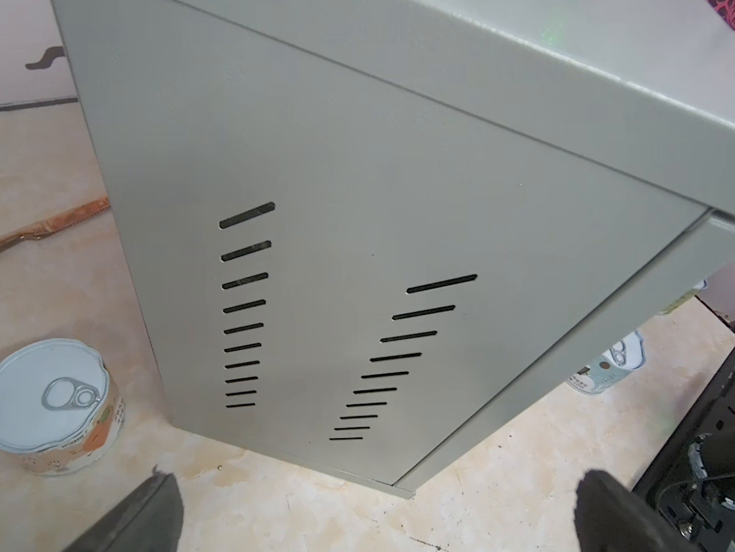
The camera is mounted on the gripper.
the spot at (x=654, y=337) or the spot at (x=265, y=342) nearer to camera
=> The spot at (x=265, y=342)
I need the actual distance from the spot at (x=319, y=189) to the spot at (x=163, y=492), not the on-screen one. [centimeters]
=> 8.8 cm
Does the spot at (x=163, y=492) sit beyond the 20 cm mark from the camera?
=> No
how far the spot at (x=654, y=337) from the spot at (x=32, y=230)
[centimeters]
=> 73.5 cm
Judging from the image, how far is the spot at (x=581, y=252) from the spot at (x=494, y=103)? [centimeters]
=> 5.7 cm
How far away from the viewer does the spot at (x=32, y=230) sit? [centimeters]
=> 41.7 cm
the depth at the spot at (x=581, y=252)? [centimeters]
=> 13.3 cm
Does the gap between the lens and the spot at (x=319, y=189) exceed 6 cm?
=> Yes
